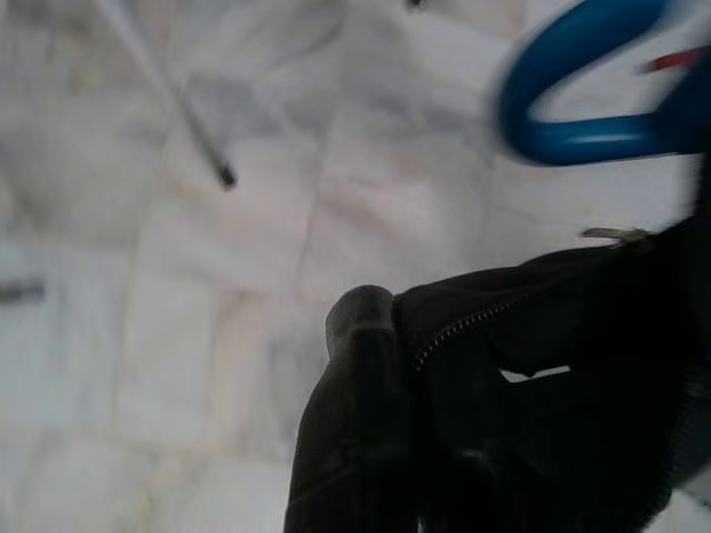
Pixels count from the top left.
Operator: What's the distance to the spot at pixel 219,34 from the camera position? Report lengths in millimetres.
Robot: It's 821 mm away.
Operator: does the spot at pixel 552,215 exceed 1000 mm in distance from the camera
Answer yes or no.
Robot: no
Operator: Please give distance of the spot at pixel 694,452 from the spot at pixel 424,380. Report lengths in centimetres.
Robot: roughly 7.6 cm
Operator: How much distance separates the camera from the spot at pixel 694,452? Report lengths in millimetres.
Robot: Close to 98 mm.
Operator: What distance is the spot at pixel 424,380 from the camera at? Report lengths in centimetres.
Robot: I'd estimate 6.4 cm.
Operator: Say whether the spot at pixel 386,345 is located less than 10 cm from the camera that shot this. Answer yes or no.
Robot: yes
